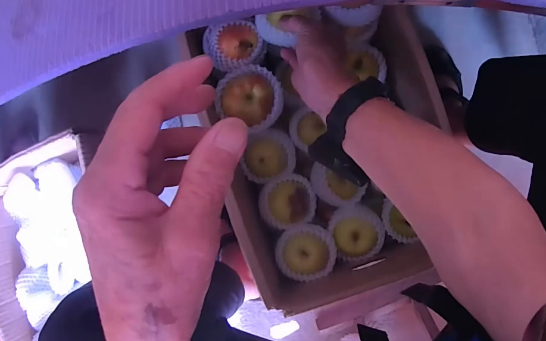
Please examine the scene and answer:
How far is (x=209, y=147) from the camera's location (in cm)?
15.3

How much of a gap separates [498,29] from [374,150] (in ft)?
2.082

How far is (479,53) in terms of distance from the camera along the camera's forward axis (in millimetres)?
651

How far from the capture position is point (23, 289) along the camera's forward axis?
0.517 m

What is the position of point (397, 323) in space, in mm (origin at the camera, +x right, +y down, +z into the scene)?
(233, 288, 620)

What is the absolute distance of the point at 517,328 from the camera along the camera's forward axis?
150 millimetres

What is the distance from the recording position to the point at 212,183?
5.85 inches

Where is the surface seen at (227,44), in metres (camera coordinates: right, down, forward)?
(-0.060, -0.162, 0.448)

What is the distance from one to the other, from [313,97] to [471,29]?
21.06 inches

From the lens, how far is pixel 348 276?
50.4 centimetres

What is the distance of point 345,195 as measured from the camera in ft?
1.694

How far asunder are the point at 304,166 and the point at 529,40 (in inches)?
24.72

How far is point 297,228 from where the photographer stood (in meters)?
0.504

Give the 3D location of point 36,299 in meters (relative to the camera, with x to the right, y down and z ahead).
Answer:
(-0.425, 0.197, 0.516)

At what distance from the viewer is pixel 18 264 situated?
1.737ft
